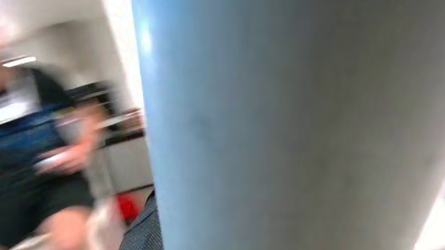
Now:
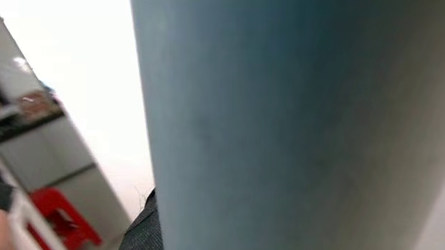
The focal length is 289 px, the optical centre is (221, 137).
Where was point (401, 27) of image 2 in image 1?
out of view
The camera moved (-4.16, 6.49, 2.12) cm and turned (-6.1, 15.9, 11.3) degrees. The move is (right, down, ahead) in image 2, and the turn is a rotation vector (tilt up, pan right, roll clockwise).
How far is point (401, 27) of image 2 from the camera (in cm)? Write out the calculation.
Match in image 1: out of view, so can't triangulate
Depth: about 3.7 cm
